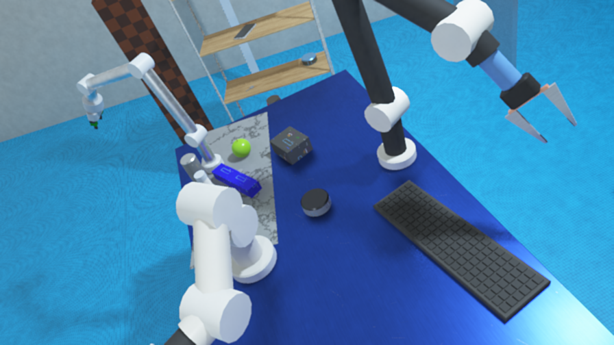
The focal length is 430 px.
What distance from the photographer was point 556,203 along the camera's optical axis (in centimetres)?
194.0

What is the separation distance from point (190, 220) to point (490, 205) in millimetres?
1564

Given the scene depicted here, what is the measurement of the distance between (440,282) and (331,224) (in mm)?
337

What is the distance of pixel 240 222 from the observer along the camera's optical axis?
101.1cm

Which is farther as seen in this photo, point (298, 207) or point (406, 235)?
point (298, 207)

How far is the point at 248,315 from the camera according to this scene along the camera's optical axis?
0.923 m

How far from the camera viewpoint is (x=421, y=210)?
3.616 ft

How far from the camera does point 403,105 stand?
3.766ft

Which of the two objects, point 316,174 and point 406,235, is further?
point 316,174

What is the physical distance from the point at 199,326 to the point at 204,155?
72.3 centimetres

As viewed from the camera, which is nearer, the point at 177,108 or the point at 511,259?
the point at 511,259

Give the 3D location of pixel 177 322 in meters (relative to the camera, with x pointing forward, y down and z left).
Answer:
(2.100, 0.735, 0.634)

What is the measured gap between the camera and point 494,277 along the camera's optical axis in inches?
36.10

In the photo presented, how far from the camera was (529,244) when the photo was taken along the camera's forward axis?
1.840 meters

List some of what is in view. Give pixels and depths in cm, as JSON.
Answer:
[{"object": "can", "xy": [316, 202], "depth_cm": 121.0}, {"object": "box", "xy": [291, 145], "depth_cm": 140.0}, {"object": "keyboard", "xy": [463, 250], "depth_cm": 98.4}]

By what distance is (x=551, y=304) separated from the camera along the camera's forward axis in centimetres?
86.0

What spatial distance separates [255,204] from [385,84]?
1.772 feet

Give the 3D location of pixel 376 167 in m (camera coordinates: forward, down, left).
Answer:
(1.288, -0.015, -0.210)
